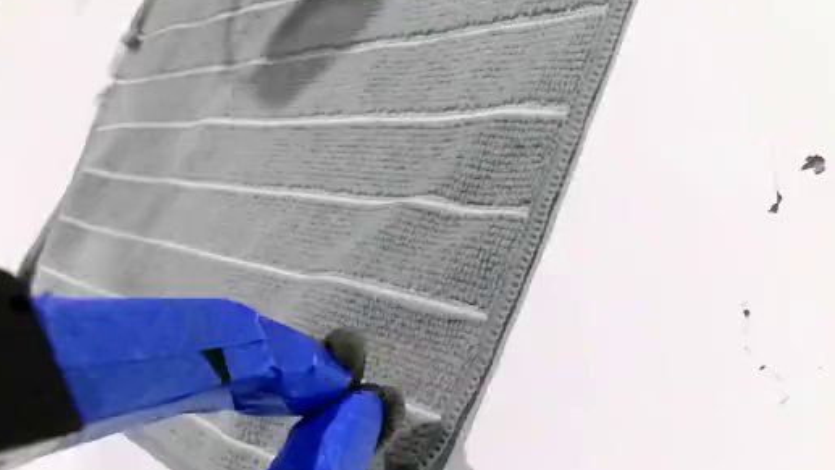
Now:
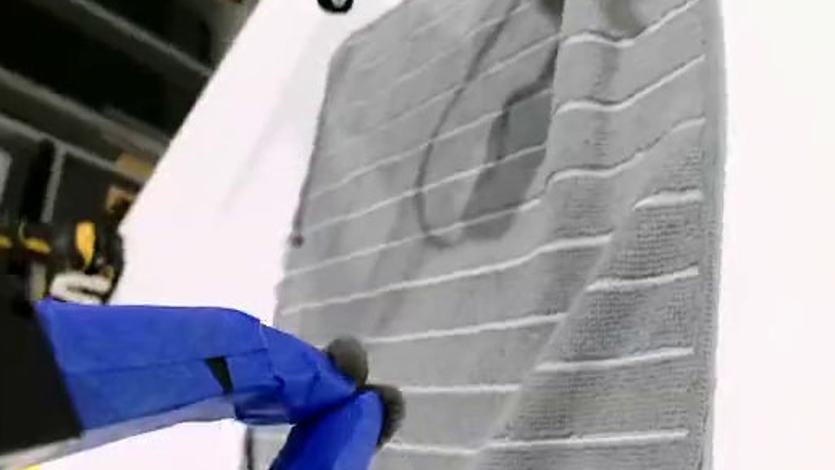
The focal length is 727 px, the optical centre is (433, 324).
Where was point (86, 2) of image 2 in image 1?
out of view
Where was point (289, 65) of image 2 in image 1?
out of view
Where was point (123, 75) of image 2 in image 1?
out of view
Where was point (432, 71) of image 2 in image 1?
out of view
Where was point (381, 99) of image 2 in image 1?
out of view
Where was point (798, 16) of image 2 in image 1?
out of view
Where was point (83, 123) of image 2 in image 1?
out of view
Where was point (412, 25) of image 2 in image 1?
out of view
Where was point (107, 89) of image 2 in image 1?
out of view
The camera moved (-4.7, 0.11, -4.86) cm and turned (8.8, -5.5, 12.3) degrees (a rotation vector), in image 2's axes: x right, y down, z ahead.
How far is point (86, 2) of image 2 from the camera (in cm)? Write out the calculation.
In image 1: out of view, so can't triangulate
Depth ≈ 276.3 cm
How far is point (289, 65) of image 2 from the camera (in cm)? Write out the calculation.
In image 1: out of view, so can't triangulate
Depth ≈ 48.1 cm
